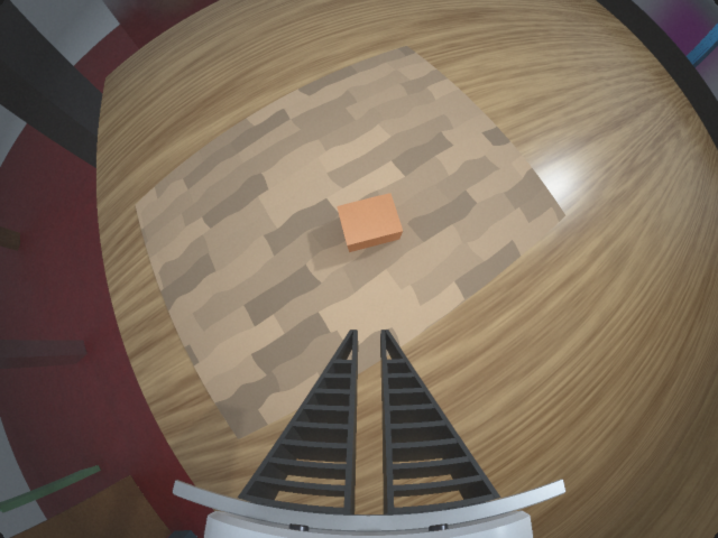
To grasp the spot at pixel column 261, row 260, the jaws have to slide left.
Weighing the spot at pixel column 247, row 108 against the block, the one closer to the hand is the block.
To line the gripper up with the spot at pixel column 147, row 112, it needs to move 31.1 cm left.
